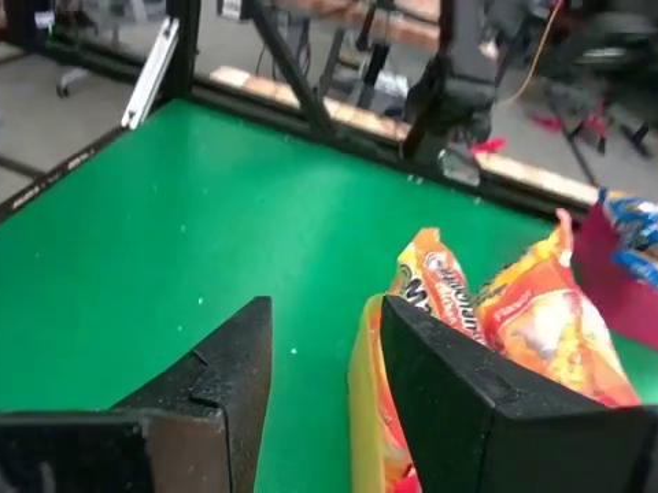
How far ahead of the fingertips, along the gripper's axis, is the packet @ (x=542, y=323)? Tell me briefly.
Approx. 9 cm.

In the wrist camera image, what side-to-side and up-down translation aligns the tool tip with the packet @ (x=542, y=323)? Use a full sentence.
The move is 11 cm to the right and 6 cm down.

